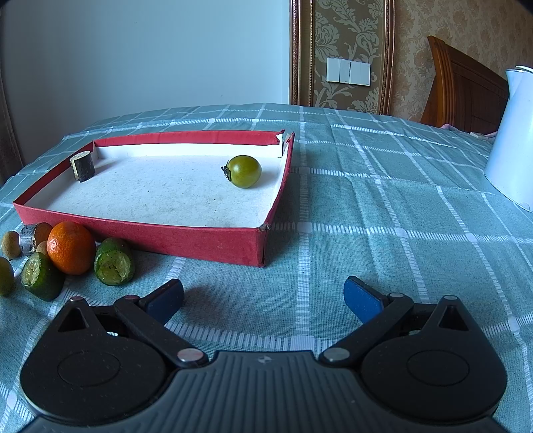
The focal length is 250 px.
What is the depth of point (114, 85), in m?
0.682
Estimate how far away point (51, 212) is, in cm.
16.7
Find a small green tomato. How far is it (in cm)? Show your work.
Location: (241, 170)
Edge pixels: (232, 158), (254, 184)
Apparent size = sqrt((254 - 232)^2 + (184 - 158)^2) = 34 px
True size ≈ 3.3 cm
Distance = focal length * true size / apparent size = 250 * 3.3 / 34 = 24.3 cm
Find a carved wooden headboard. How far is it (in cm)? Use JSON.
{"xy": [456, 103], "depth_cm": 72.7}
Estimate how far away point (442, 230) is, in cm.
19.6
